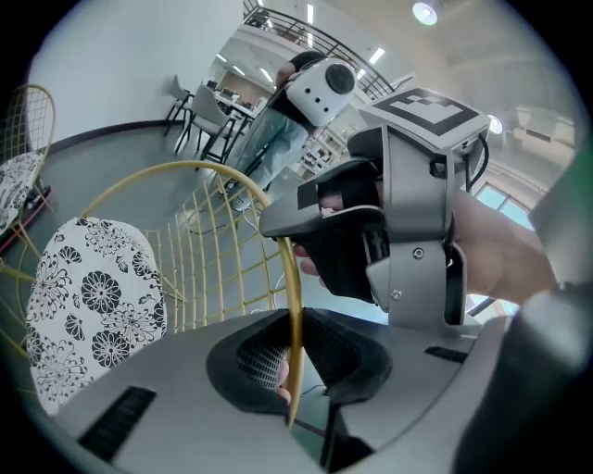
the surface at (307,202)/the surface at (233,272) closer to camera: the surface at (307,202)
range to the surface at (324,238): 11.7 cm
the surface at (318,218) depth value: 10.2 cm
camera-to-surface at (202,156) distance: 133.8 cm
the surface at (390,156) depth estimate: 7.7 cm
